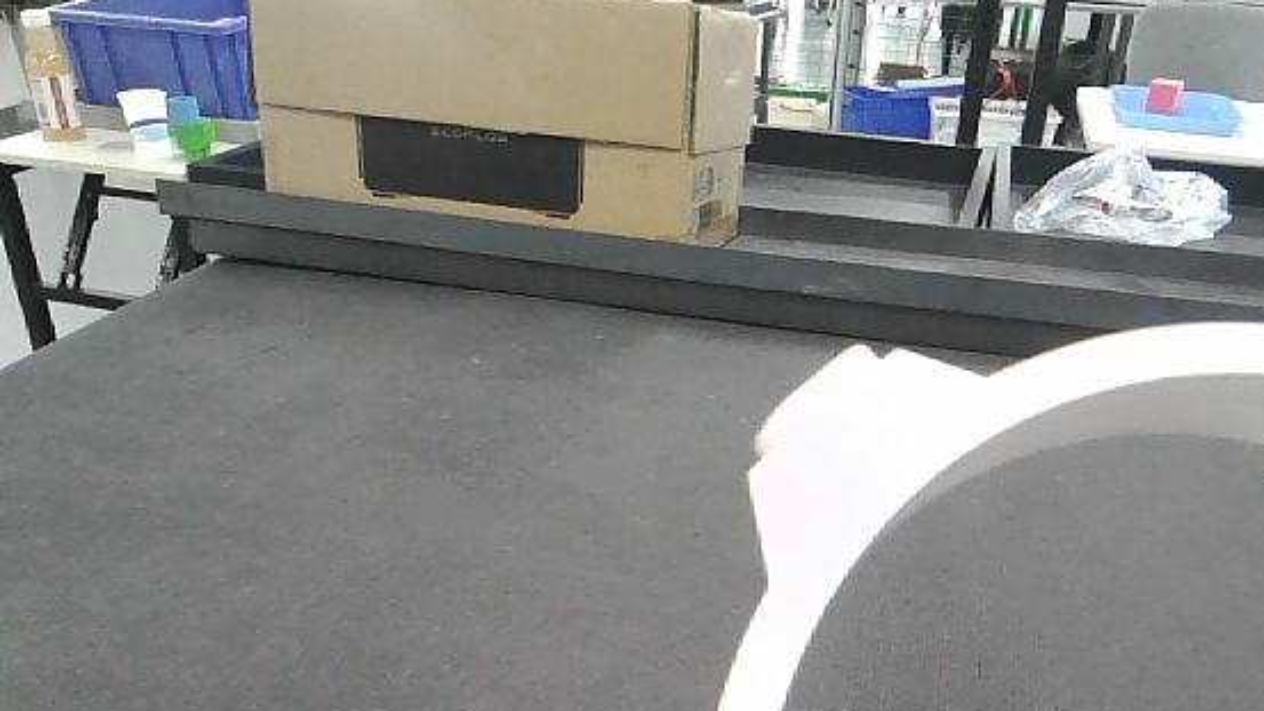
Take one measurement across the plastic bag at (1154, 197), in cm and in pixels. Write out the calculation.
True span ~ 27.6 cm
Endpoints: (1040, 186), (1229, 205)
Span in pixels = sqrt((1229 - 1040)**2 + (205 - 186)**2) = 190 px
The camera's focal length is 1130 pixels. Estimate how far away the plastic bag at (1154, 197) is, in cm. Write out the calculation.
Depth = focal length * true span / span in pixels = 1130 * 27.6 / 190 = 164.1 cm
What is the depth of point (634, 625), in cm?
70.6
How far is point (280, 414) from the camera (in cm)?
93.6
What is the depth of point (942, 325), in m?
1.096
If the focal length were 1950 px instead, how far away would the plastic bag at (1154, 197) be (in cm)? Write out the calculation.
Depth = focal length * true span / span in pixels = 1950 * 27.6 / 190 = 283.3 cm
